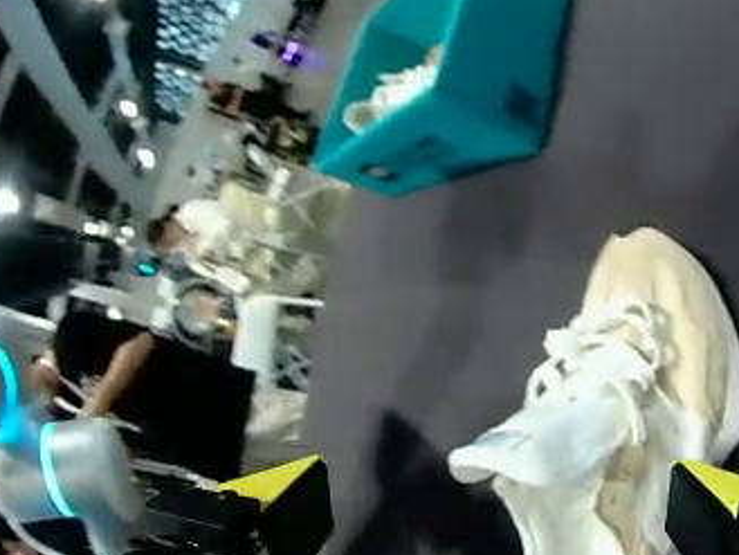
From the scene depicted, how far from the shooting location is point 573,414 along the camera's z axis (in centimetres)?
20.1

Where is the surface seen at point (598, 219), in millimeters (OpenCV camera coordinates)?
(192, -52, 365)

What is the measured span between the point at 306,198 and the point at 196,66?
4.626 metres

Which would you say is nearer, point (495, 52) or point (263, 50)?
point (495, 52)

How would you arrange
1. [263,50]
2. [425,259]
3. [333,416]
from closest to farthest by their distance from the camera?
[425,259], [333,416], [263,50]

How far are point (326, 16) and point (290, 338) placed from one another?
4.907 meters

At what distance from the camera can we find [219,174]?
6410mm

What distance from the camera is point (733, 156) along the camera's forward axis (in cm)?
25.3

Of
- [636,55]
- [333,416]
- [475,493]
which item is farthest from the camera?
[333,416]

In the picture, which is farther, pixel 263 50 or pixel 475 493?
pixel 263 50

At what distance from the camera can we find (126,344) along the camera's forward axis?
123.8 centimetres

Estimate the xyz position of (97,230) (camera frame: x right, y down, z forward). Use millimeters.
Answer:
(-4182, -712, 6286)

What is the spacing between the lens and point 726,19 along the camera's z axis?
0.879 ft

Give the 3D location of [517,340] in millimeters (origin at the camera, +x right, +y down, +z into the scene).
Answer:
(138, 59, 424)

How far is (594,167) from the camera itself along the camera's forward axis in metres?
0.382

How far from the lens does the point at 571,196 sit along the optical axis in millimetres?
400

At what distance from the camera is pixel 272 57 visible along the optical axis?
637.1cm

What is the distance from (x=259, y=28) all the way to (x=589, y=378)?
7213 millimetres

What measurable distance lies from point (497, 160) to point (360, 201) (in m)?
0.452

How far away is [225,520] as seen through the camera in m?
0.079

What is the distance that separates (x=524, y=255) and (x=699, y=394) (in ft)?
0.845

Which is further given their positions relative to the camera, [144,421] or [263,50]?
[263,50]

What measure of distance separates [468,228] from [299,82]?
6.152 metres
